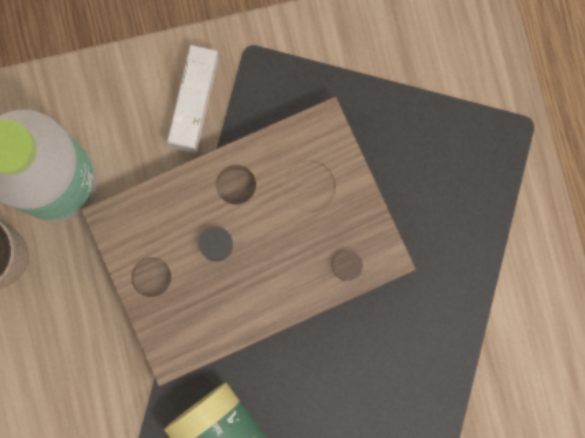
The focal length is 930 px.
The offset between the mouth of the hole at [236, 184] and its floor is 2.0 centimeters.
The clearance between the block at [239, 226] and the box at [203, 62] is 0.8 centimeters.
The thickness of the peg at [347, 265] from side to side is 2.0 centimeters.
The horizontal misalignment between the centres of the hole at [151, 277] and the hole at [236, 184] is 8.4 centimeters.
